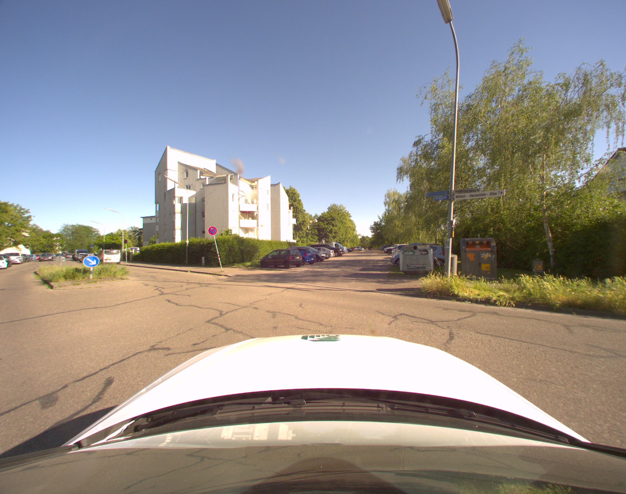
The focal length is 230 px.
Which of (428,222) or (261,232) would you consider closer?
(428,222)

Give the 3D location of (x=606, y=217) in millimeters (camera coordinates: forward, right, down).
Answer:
(8775, 10817, -1028)

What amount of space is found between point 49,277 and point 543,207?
2424 cm

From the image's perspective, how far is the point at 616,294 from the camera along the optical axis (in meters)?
5.44

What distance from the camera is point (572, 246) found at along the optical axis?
939 cm

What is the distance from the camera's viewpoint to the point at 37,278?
14213 millimetres

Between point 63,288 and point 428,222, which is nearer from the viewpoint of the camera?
point 63,288

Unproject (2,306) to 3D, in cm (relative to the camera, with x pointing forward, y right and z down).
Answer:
(683, -918, 176)

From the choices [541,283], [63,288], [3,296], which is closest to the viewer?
[541,283]

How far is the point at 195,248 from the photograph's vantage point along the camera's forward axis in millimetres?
23647

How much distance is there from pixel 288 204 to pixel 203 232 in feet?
81.6

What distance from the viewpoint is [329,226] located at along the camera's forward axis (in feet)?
246

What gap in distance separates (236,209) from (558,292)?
38.7 m

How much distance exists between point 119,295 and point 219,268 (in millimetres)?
10204

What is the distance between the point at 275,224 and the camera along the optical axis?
53112 mm

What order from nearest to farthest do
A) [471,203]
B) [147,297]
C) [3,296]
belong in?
[147,297] → [3,296] → [471,203]

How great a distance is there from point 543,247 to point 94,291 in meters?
18.7

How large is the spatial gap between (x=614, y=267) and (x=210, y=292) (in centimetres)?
1620

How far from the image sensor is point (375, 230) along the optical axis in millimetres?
78961

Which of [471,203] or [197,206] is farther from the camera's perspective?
[197,206]

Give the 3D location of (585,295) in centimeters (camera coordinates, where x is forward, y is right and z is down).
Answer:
(565, 646, 119)

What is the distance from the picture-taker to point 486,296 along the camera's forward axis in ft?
22.5

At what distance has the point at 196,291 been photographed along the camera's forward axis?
8808mm
